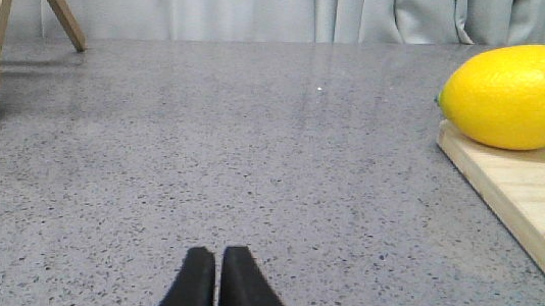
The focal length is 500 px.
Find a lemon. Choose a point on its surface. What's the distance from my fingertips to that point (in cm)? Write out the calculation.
Where the fingertips would meet: at (217, 282), depth ~ 11.6 cm
Lemon: at (494, 98), depth ~ 30.6 cm
Ahead = object depth - fingertip depth = 30.6 - 11.6 = 19.0 cm
Right of the fingertips ~ 16.6 cm
Down from the fingertips ~ -5.8 cm
Total distance = sqrt(ahead**2 + right**2 + down**2) = sqrt(19.0**2 + 16.6**2 + (-5.8)**2) = 25.9 cm
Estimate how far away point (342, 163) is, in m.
0.354
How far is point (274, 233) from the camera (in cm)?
27.7
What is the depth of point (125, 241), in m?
0.270
